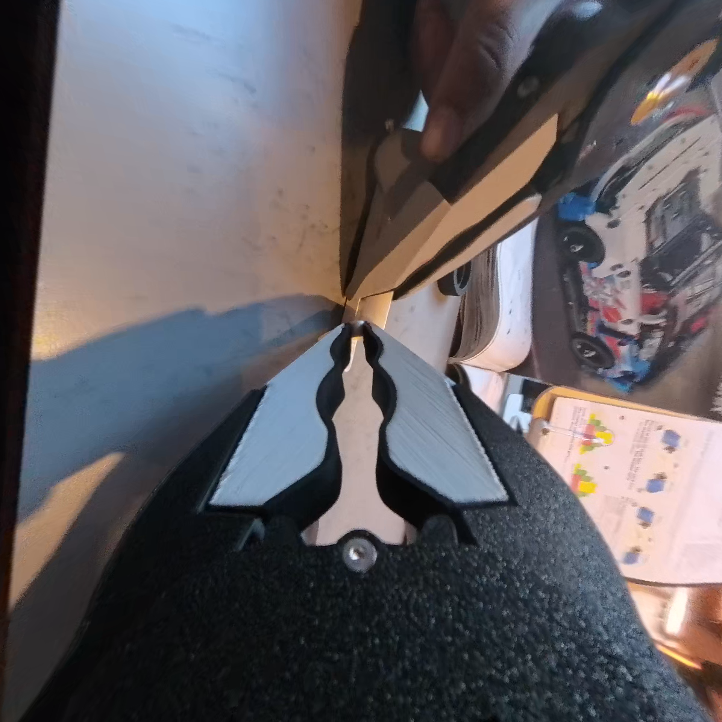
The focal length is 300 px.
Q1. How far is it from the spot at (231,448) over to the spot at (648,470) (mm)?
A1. 642 mm

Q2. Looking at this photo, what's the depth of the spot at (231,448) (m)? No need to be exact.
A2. 0.08 m

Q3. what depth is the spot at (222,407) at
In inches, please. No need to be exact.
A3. 5 in

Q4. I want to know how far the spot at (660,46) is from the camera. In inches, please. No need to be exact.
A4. 4 in

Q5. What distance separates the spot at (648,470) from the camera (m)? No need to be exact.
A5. 0.47 m

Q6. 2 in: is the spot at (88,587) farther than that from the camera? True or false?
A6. true

